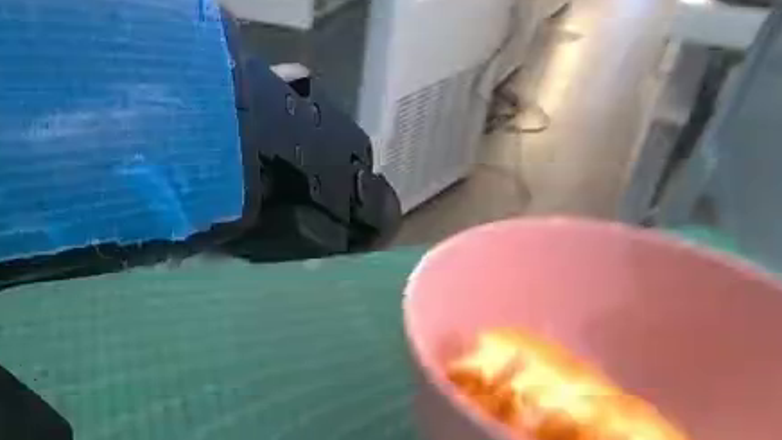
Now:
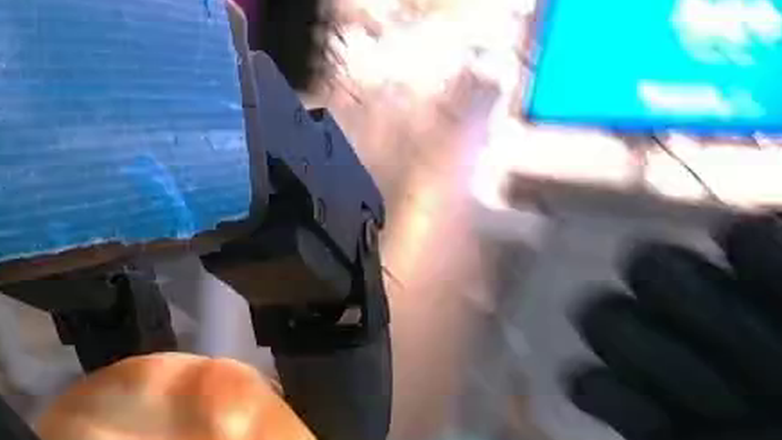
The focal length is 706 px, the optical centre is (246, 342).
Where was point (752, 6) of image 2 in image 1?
out of view
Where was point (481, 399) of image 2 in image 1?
[656, 221]
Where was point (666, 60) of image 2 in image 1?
out of view
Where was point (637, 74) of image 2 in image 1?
out of view
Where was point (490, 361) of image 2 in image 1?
[673, 179]
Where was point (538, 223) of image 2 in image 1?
[757, 17]
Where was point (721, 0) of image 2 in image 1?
out of view
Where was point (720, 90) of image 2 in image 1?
out of view
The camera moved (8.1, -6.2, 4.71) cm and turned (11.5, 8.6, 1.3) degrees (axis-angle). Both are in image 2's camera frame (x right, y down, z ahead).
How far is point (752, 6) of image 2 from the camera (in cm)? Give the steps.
Match in image 1: out of view, so can't triangulate
Depth: about 102.2 cm
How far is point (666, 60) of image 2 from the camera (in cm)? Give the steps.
Match in image 1: out of view, so can't triangulate
Depth: about 107.6 cm
